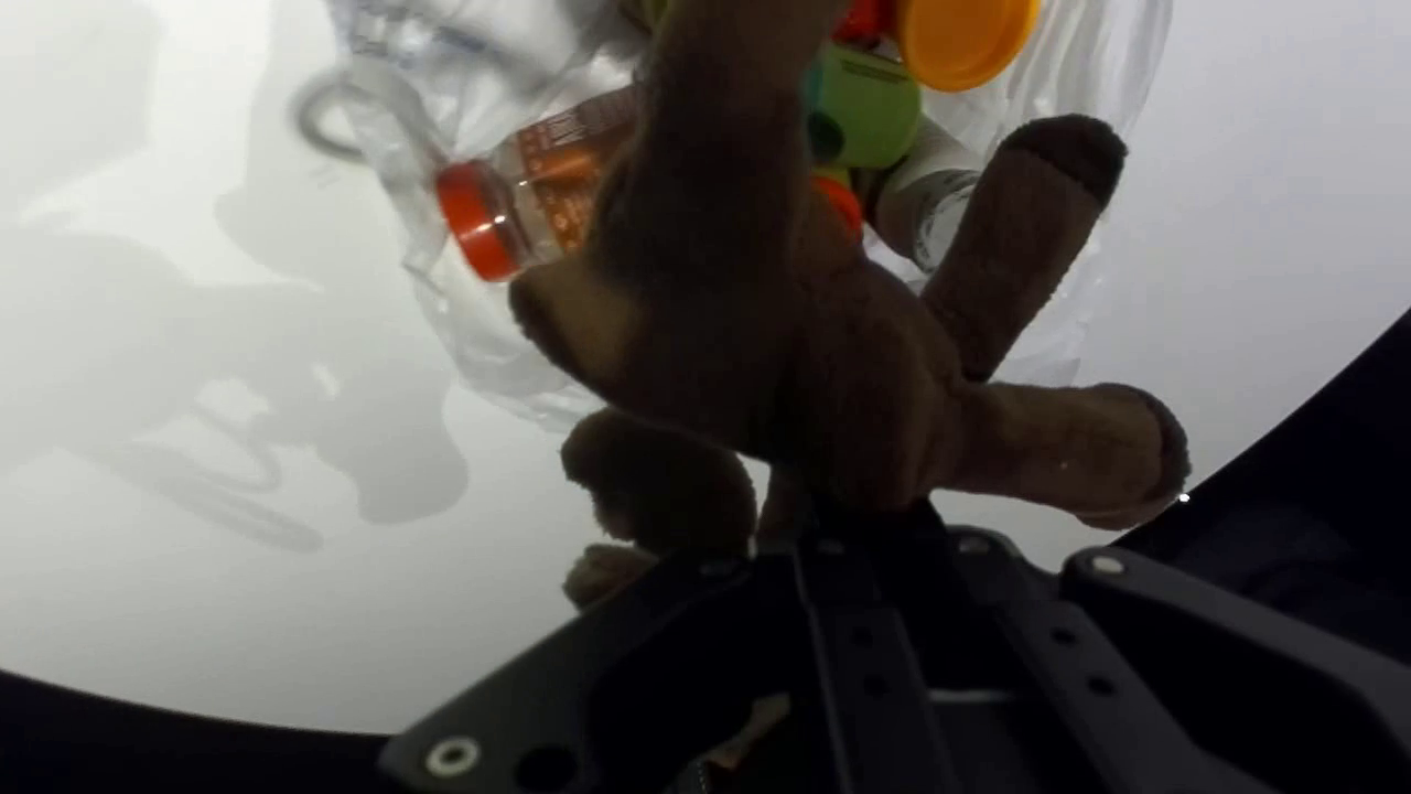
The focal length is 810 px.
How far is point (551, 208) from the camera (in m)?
0.29
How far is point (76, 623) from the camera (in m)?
0.42
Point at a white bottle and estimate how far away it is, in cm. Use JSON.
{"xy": [928, 185], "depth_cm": 29.2}
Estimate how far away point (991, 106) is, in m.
0.34
